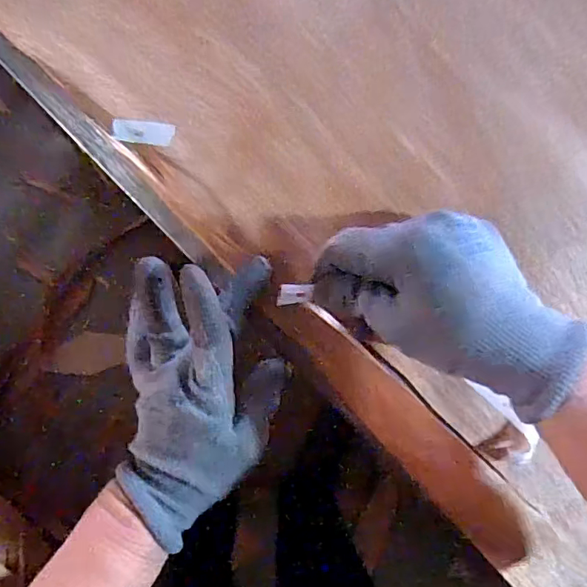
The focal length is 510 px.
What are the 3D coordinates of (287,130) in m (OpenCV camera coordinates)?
(-0.004, -0.098, 0.304)

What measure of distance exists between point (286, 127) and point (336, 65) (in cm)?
4.7

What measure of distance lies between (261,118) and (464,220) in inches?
5.29

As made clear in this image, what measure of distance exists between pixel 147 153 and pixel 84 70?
2.41 inches

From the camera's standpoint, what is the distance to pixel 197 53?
0.982 feet

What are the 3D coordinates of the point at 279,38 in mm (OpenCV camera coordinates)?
(-8, -148, 295)

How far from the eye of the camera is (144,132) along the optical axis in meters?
0.31

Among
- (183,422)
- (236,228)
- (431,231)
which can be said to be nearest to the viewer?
(431,231)

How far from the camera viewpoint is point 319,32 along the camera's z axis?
296 millimetres

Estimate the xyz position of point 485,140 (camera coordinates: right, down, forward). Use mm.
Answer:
(117, -93, 308)

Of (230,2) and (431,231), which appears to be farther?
(230,2)

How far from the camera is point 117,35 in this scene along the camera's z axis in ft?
0.99

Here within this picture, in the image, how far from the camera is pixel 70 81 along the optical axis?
1.017ft

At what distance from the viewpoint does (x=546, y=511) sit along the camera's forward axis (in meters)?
0.34

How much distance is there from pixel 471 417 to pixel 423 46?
233 mm

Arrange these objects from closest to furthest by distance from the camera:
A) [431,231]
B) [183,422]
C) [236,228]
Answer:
[431,231], [183,422], [236,228]

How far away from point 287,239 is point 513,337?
14.5cm

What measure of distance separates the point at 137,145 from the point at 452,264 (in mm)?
203

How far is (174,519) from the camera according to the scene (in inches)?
11.43

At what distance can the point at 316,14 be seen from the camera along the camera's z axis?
0.965 feet

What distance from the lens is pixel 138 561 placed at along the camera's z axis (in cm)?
29.0

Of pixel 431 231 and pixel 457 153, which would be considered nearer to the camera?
pixel 431 231

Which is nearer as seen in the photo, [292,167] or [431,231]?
[431,231]
